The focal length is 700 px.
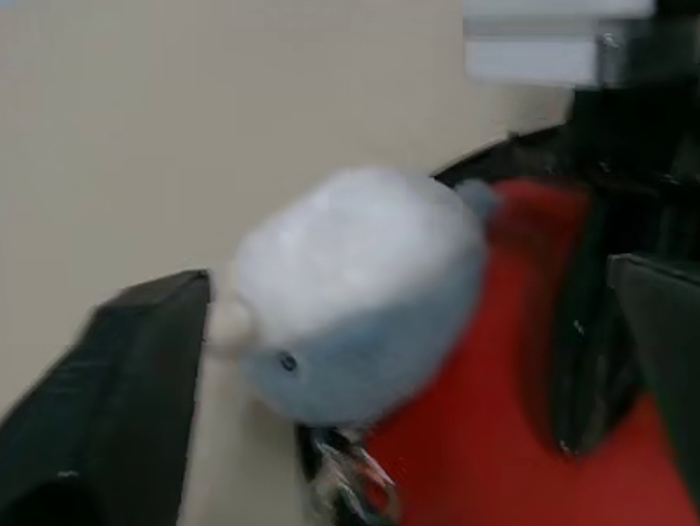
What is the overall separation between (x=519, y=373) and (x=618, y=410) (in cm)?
3.0

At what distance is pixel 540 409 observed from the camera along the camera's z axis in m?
0.196

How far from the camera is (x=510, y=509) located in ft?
0.609

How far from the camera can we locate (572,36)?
0.372 ft

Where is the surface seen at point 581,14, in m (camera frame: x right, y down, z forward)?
(0.038, -0.041, 0.111)

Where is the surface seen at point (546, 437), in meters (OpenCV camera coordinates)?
(0.054, 0.048, 0.192)

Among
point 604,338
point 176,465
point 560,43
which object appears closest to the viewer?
point 176,465

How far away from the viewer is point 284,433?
0.225m

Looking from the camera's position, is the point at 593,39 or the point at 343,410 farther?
the point at 343,410

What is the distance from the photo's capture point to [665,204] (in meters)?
0.171

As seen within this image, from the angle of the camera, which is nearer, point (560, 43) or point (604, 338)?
point (560, 43)

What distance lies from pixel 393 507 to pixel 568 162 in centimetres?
10.4

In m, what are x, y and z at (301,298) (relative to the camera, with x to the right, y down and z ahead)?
(-0.012, 0.009, 0.172)

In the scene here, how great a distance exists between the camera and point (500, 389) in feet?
0.667

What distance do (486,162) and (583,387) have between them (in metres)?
0.091

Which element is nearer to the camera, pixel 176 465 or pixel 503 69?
pixel 176 465

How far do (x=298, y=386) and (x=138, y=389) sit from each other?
0.108m

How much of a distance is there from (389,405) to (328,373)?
0.024 m

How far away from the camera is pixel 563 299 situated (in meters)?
0.192

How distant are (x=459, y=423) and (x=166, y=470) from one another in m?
0.134

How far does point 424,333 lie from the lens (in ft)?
0.584

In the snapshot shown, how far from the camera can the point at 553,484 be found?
0.607 feet

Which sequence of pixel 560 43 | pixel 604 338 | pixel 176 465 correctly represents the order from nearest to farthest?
pixel 176 465 → pixel 560 43 → pixel 604 338
